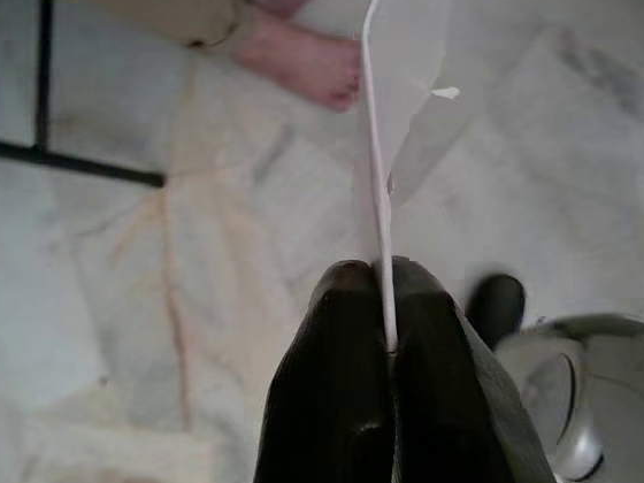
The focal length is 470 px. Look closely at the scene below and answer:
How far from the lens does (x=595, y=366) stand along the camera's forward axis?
0.254 meters

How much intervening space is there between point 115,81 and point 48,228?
0.928 feet

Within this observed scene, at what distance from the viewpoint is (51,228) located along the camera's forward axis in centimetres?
81.6

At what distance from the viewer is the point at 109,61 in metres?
0.831

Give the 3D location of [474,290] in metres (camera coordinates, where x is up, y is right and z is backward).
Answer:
(-0.068, 0.208, -0.627)

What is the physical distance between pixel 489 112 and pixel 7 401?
3.058 ft

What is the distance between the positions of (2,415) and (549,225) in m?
0.956

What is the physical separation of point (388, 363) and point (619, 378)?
23.3 cm

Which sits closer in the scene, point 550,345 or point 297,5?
point 550,345

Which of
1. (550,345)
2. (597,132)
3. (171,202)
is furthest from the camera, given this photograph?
(171,202)

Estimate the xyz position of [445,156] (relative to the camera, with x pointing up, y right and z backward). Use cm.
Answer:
(11.7, 17.2, -63.9)

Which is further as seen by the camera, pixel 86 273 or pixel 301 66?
pixel 86 273

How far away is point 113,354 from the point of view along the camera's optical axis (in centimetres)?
75.3

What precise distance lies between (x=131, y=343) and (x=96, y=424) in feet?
0.498

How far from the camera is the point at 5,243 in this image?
33.49 inches

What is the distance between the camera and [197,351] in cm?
71.4

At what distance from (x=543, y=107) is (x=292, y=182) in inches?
14.35

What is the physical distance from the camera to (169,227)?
734 millimetres

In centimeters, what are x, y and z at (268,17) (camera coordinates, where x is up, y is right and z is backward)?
(29.6, -7.1, -61.2)

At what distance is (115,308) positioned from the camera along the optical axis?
75.5 centimetres

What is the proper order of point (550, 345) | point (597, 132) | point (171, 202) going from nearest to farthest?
point (550, 345) → point (597, 132) → point (171, 202)

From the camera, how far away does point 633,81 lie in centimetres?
59.2
